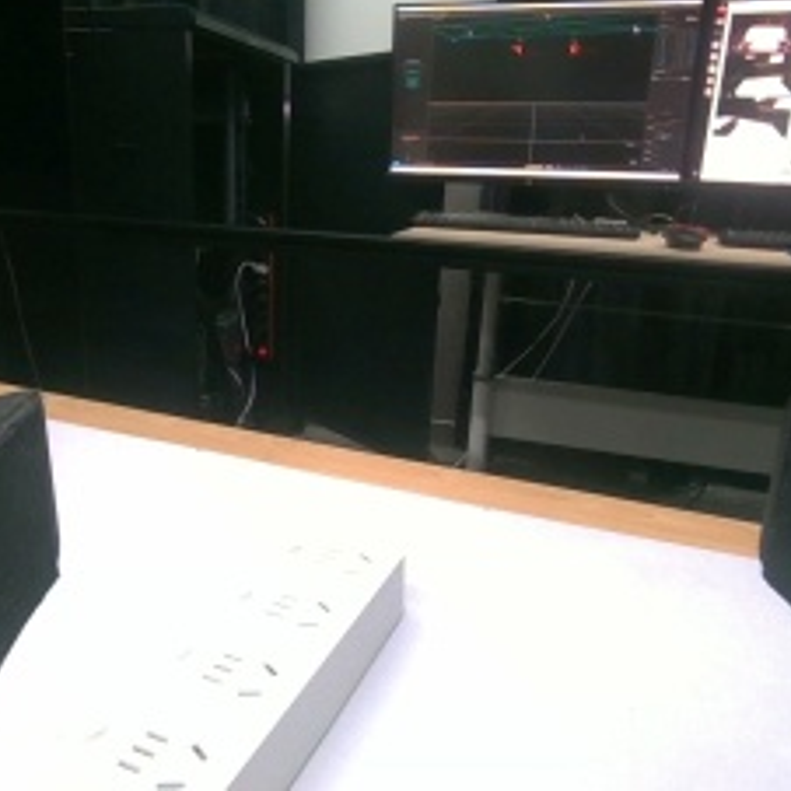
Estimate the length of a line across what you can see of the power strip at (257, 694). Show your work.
Actual size ≈ 5.4 cm
Edge pixels: (201, 639), (313, 750)
Size in the image = √((313 - 201)² + (750 - 639)²) = 158 px
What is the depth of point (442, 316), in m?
2.03
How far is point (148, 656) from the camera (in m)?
0.27
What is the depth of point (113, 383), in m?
1.87
